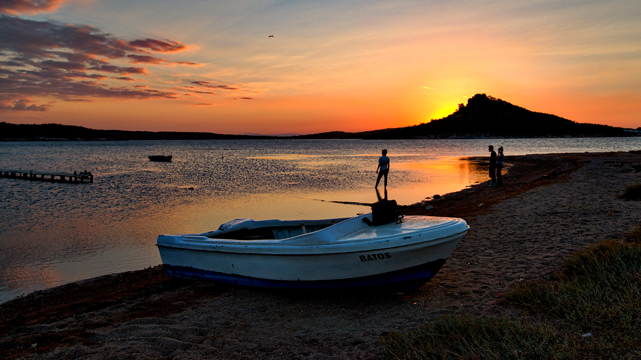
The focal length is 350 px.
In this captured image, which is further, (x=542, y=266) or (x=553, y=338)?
(x=542, y=266)

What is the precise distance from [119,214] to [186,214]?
2739 millimetres

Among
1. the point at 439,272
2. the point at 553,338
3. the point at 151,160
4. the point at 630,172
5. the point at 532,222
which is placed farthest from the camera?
the point at 151,160

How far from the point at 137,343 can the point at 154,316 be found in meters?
0.99

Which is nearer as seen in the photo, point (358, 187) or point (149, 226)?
point (149, 226)

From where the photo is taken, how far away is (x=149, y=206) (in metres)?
15.6

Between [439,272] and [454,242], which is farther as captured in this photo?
[439,272]

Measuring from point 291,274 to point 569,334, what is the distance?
134 inches

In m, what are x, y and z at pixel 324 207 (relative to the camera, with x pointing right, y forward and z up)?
(0.16, 14.53, -1.14)

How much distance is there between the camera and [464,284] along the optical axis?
5359mm

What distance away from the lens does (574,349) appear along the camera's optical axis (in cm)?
303

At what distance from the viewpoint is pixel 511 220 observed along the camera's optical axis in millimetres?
9094

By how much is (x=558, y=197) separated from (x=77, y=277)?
544 inches

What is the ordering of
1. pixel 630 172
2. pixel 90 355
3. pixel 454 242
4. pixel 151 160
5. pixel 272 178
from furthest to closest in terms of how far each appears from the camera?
pixel 151 160 → pixel 272 178 → pixel 630 172 → pixel 454 242 → pixel 90 355

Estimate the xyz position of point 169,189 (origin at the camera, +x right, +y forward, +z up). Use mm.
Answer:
(-9305, 21359, -598)

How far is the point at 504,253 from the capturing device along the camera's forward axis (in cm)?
654

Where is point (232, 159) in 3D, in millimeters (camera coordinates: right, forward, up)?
(-14700, 57875, 3392)

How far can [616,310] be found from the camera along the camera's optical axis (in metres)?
3.51

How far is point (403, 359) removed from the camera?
333 centimetres

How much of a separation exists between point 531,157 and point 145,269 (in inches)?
1740

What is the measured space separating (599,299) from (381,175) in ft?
42.4

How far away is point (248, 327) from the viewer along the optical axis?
4.67 metres

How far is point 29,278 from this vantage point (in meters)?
7.41
